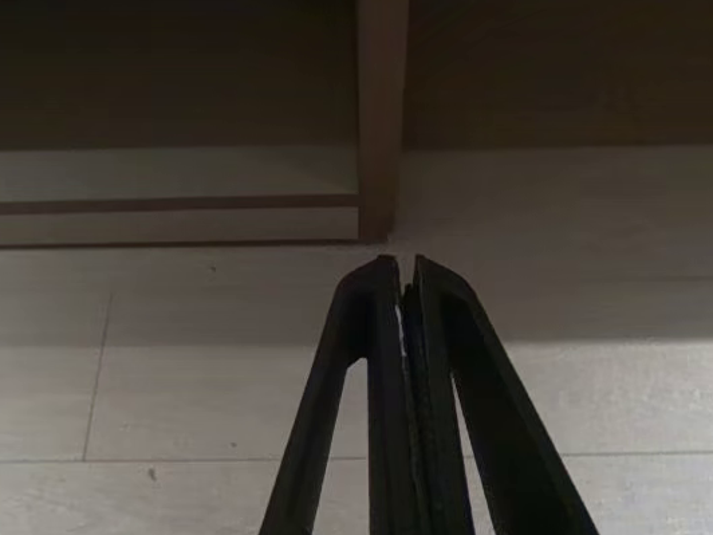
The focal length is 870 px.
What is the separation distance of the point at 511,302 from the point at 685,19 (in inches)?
20.11

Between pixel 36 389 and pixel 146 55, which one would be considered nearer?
pixel 36 389

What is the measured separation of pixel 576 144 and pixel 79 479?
65.1 cm

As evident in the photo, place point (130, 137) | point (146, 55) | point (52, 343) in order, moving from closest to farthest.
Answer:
point (52, 343) < point (130, 137) < point (146, 55)

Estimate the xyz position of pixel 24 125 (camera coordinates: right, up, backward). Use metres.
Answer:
(-0.355, 0.153, -0.936)

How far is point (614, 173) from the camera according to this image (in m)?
0.99

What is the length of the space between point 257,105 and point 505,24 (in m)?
0.38

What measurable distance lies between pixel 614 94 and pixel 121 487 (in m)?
0.72

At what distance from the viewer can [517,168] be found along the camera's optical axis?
1.00 meters

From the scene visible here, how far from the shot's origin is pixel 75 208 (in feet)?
2.87

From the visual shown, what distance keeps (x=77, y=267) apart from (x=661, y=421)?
23.76 inches

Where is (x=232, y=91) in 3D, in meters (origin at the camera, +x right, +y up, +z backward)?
(-0.134, 0.191, -0.964)

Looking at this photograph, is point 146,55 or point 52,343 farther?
point 146,55

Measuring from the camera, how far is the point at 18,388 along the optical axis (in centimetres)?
82.5

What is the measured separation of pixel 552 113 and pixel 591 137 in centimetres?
5.6

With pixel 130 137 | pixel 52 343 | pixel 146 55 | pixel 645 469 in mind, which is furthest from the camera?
pixel 146 55

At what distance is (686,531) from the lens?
0.74 metres

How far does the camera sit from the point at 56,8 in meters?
1.05

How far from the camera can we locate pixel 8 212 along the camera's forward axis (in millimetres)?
876

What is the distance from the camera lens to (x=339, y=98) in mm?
948

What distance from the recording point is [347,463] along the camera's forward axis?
0.74 meters

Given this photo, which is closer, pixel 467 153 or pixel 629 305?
pixel 629 305

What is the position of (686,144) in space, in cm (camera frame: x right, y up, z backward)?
(37.8, 14.0, -101.6)
